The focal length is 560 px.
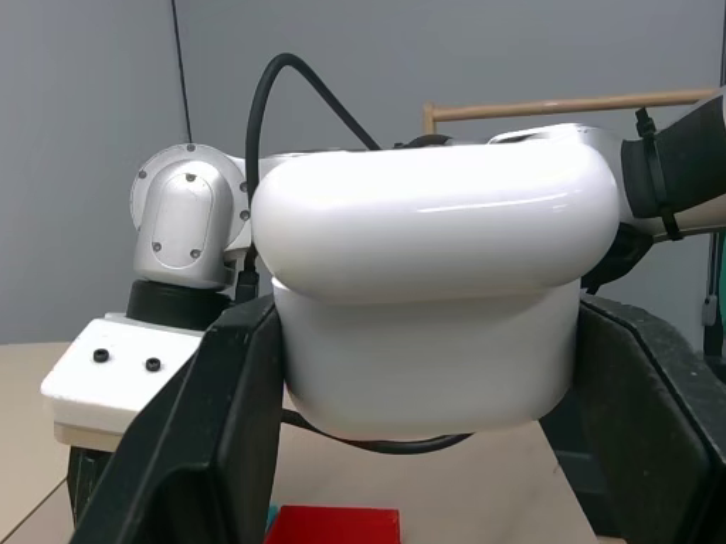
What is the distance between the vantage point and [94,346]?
22.1cm

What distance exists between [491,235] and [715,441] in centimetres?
3.5

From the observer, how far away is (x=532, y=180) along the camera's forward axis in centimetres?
7.4

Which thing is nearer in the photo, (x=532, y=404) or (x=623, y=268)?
(x=532, y=404)

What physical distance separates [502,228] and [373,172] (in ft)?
0.062

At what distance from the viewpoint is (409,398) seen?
0.300 feet

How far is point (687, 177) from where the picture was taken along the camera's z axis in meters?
0.260

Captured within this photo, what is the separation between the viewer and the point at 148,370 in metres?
0.219

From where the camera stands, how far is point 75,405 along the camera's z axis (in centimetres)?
20.4

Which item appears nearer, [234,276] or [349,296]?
[349,296]

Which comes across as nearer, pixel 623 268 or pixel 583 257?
pixel 583 257

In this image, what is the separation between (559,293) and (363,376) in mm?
33

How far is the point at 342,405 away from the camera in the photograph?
92mm

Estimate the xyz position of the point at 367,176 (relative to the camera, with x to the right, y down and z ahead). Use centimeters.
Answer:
(0.1, -1.3, 7.6)

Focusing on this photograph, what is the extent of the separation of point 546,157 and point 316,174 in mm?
32

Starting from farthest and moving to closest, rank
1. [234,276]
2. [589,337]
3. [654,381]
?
[234,276] → [589,337] → [654,381]

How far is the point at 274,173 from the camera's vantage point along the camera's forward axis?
0.080 m

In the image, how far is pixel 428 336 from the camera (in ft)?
0.287

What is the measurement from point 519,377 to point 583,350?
1.2cm

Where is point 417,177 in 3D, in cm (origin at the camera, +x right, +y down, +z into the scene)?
(0.8, -1.3, 7.5)

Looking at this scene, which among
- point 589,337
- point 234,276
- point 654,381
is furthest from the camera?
point 234,276

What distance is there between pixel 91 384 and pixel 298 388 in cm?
14.9

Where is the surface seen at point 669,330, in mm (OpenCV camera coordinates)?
(43, 8, 76)
